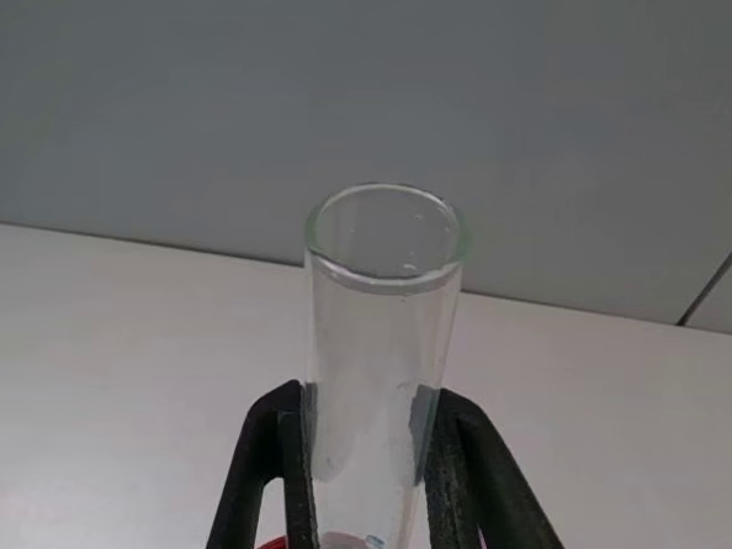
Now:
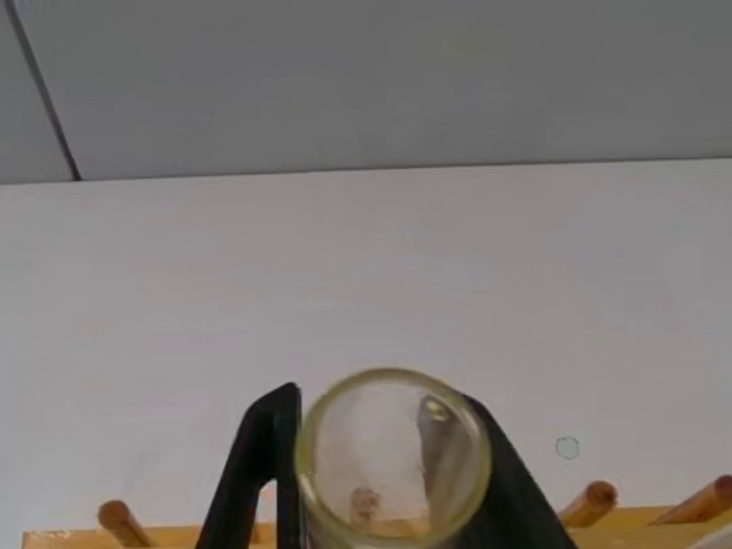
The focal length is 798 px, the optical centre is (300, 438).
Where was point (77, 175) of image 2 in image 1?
[680, 321]
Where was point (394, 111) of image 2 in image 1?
out of view
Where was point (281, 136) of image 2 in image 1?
out of view
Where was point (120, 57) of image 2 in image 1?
out of view
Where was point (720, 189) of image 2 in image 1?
out of view
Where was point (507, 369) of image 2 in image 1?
out of view
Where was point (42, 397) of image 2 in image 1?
[647, 528]
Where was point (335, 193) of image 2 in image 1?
out of view
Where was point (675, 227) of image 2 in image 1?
out of view
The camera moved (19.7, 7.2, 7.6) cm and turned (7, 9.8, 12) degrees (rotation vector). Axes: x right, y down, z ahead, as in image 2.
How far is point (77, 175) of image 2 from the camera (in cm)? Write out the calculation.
Match in image 1: (680, 321)
Lens distortion: small
Corrected for the turn = (680, 321) rotated by (-7, -9.8, -12) degrees = (501, 366)
Parallax in x = 501 − 77 = 424 px
Pixels from centre = 501 − 300 = 201 px
Depth = (focal length × move right − pixels from centre × move ahead) ÷ parallax = (798 × 19.7 − 201 × 7.6) ÷ 424 = (15720.6 − 1527.6) ÷ 424 = 14193 ÷ 424 = 33.5 cm
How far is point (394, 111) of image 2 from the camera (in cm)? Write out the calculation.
Match in image 1: out of view, so can't triangulate
Depth ≈ 30.2 cm
